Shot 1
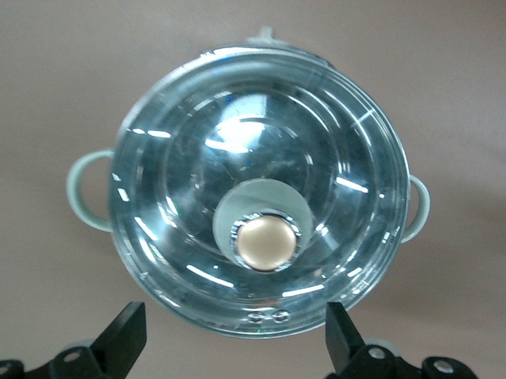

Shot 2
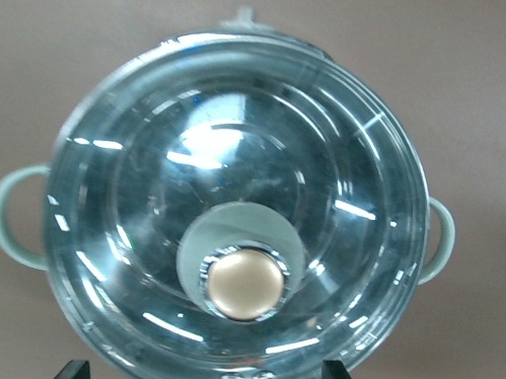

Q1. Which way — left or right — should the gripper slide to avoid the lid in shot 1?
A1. right

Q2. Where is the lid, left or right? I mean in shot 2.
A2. left

